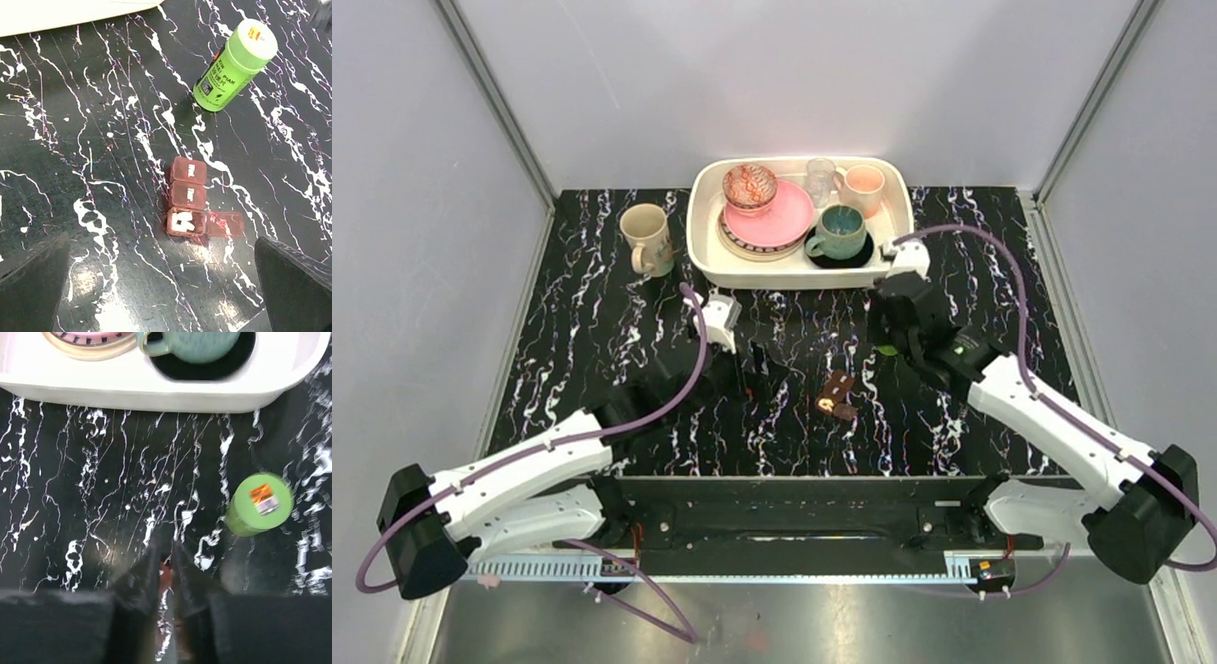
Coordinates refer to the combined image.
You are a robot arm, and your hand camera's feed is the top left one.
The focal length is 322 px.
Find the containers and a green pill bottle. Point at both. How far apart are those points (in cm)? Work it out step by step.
Containers: at (188, 193), depth ≈ 34.4 cm
Green pill bottle: at (234, 66), depth ≈ 34.2 cm
Offset in the image plane ≈ 14.5 cm
Depth offset = 34.4 - 34.2 = 0.2 cm
Straight-line distance = sqrt(offset in the image plane^2 + depth offset^2) = sqrt(14.5^2 + 0.2^2) = 14.5 cm
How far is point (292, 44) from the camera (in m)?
0.52
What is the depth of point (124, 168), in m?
0.35
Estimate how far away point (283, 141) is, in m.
0.45
